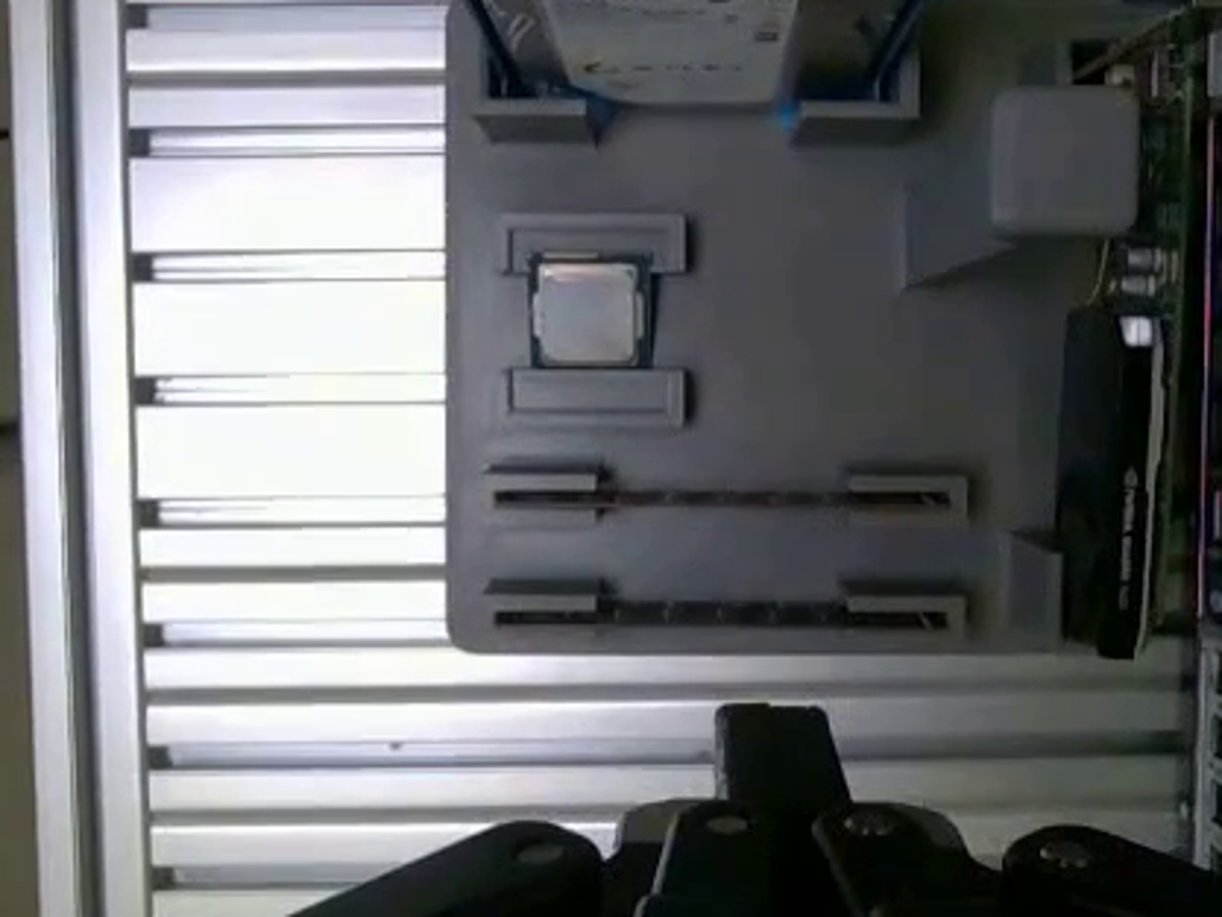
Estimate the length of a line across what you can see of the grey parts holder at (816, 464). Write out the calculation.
Actual size ≈ 16.7 cm
Edges: (772, 118), (772, 651)
Size in the image = 651 - 118 = 533 px
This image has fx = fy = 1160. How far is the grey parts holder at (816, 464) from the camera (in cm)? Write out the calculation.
Distance = focal length * actual size / size in the image = 1160 * 16.7 / 533 = 36.3 cm
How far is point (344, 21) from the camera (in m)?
0.364
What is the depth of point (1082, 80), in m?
0.320
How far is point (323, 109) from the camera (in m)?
0.365
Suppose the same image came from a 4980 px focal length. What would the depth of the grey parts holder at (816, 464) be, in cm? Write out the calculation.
Distance = focal length * actual size / size in the image = 4980 * 16.7 / 533 = 156.0 cm
